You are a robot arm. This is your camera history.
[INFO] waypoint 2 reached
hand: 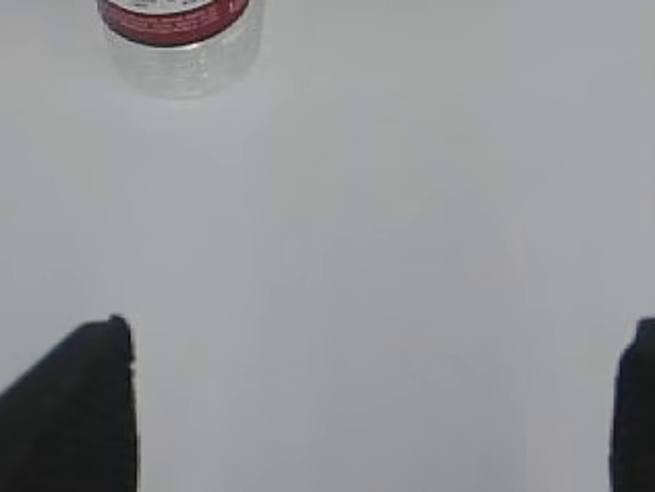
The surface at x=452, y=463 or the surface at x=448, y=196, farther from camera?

surface at x=448, y=196

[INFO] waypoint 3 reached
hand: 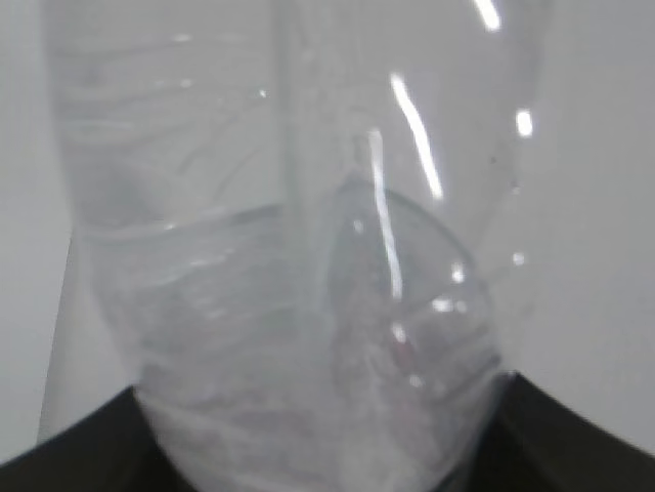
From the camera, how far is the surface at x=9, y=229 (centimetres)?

38.0

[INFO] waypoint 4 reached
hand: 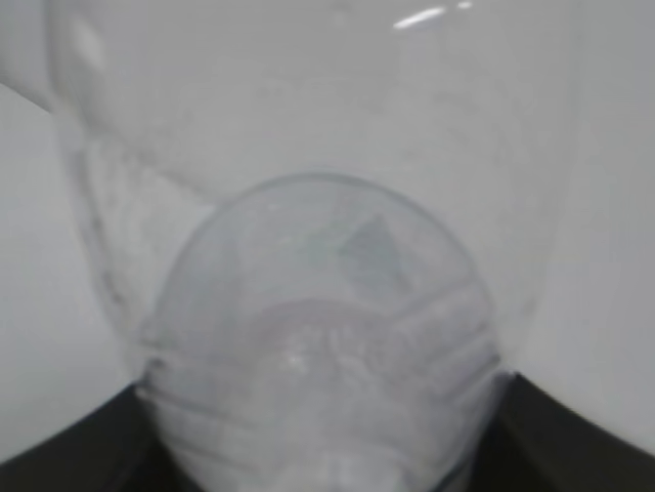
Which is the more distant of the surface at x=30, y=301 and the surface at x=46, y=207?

surface at x=46, y=207

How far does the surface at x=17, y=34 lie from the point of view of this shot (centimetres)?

62.3

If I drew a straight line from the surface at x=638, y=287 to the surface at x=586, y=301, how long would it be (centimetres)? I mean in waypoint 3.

2.9

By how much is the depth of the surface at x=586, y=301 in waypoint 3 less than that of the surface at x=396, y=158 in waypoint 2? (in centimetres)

10.4

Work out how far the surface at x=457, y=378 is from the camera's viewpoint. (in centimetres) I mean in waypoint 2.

35.8

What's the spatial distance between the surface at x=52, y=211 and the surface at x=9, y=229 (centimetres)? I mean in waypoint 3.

5.3

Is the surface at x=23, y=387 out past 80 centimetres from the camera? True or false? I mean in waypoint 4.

false

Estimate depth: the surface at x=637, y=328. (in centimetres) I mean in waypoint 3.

29.5

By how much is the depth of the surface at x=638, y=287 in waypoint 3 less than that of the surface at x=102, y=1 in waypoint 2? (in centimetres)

9.6

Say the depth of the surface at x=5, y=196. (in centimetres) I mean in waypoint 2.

40.4

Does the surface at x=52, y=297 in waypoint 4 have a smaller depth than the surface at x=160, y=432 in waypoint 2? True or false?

false

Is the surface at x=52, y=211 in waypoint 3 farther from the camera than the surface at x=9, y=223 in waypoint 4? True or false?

false

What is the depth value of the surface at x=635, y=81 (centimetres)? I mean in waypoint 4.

30.9

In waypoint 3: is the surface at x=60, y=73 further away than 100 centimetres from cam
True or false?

false

